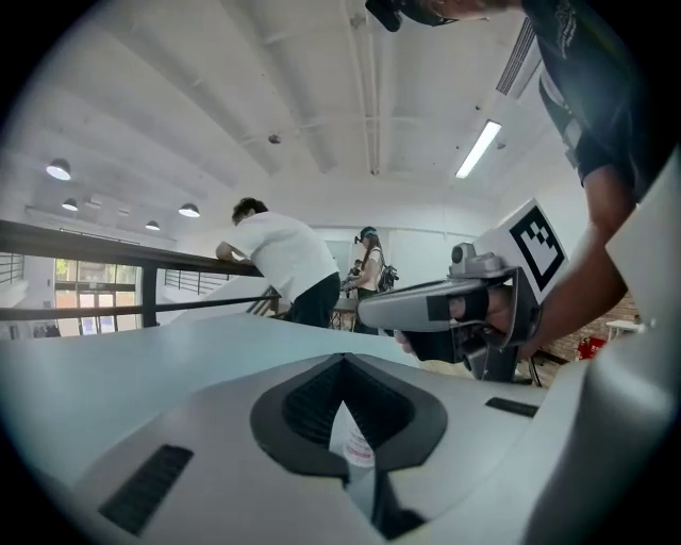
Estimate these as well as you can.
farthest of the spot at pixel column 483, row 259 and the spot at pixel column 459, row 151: the spot at pixel column 459, row 151
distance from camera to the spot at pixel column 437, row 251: 9.5 ft
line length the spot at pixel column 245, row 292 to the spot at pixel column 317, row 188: 8.6 ft
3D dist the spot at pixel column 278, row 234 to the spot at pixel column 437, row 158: 10.7 ft
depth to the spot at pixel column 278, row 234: 2.7 ft
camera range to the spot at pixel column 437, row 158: 7.7 ft
